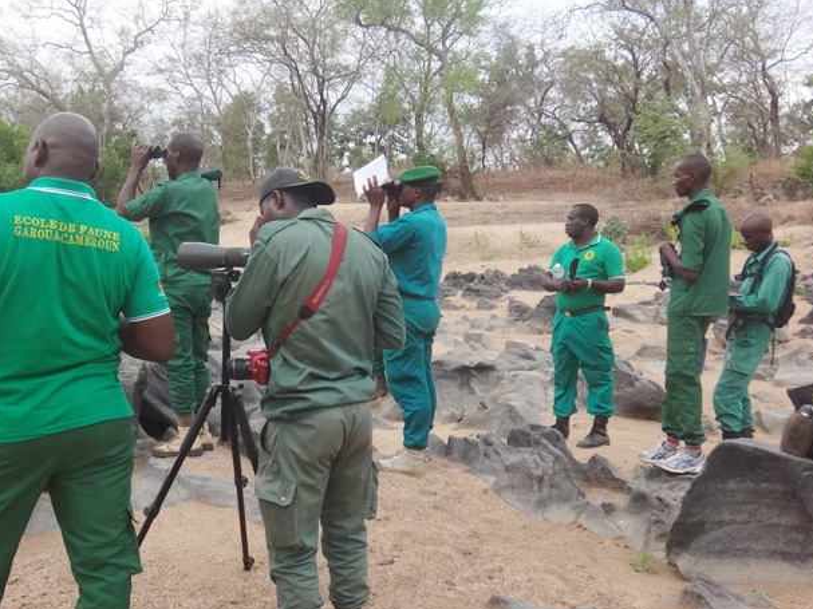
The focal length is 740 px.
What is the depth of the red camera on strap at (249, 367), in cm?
235.2
